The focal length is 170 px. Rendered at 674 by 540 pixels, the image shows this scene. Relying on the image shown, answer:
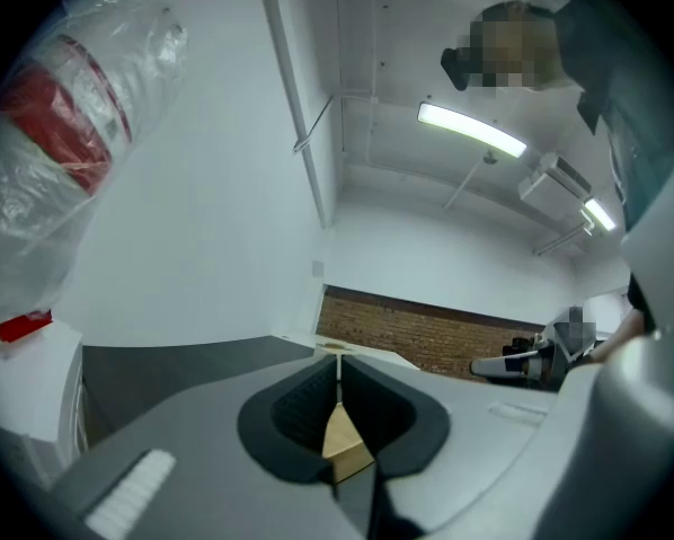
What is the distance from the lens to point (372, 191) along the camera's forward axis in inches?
102.87

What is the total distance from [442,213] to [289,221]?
7.980 feet

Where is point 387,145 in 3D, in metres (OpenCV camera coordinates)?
(0.678, -1.699, 1.997)

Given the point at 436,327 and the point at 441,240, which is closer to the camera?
the point at 436,327

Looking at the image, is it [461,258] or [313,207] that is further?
[461,258]

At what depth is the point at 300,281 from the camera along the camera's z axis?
175.8 centimetres

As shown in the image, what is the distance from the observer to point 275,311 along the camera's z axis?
4.221 ft

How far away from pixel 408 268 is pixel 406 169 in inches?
58.15

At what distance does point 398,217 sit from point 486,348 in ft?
7.919

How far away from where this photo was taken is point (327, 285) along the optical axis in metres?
2.325

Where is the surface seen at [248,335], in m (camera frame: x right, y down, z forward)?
(-0.549, 0.402, 0.942)

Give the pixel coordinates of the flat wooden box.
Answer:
(344, 442)

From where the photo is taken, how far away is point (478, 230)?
2.301m

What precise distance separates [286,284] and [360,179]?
80.45 inches

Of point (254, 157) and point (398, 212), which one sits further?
point (398, 212)

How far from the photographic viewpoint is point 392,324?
212.5cm

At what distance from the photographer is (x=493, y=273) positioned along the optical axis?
208.2 centimetres

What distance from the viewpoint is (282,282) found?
1.327m
